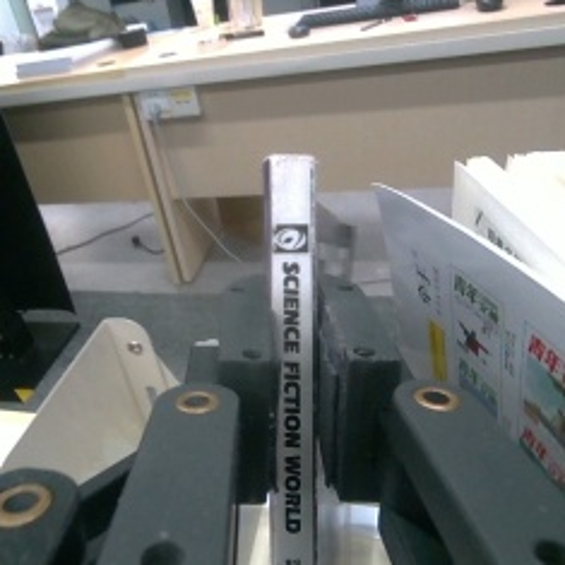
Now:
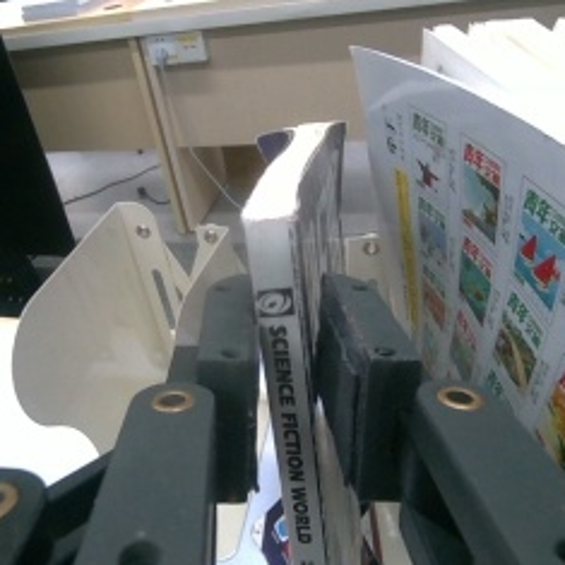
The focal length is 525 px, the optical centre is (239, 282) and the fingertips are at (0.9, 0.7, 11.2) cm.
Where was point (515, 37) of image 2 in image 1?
out of view
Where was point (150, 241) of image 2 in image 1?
[142, 357]
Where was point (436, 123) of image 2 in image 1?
[488, 297]
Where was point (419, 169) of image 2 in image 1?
[461, 332]
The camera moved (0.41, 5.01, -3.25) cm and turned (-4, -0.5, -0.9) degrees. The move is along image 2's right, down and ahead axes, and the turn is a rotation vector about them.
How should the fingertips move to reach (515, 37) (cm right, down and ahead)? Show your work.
In image 1: out of view, so can't triangulate
Depth ≈ 19.0 cm
Right of the camera ≈ 10.1 cm
Down from the camera ≈ -9.0 cm
From the fingertips = (right, down, depth) − fingertips = (10.1, -9.0, 19.0) − (0.9, 0.7, 11.2) = (9.2, -9.7, 7.8) cm
Would the fingertips close on that exact spot? no
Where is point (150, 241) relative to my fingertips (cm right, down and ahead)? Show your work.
In image 1: (142, 357)
Lens distortion: small
Without the rotation = (142, 357) rotated by (4, 0.5, 0.9) degrees = (147, 318)
Disparity in y = 318 − 241 = 77 px
Pixels from centre = 318 − 282 = 36 px
Depth = (focal length × move down − pixels from centre × move ahead) / disparity = (525 × 5.01 − 36 × (-3.25)) / 77 = (2630.25 − (-117)) / 77 = 2747.25 / 77 = 35.7 cm
Right of the camera = (x − centre x) × depth / focal length = (150 − 239) × 35.7 / 525 = -6.1 cm
Down from the camera = (y − centre y) × depth / focal length = (241 − 282) × 35.7 / 525 = -2.8 cm
From the fingertips = (right, down, depth) − fingertips = (-6.1, -2.8, 35.7) − (0.9, 0.7, 11.2) = (-7.0, -3.5, 24.5) cm
Would the fingertips close on that exact spot? no
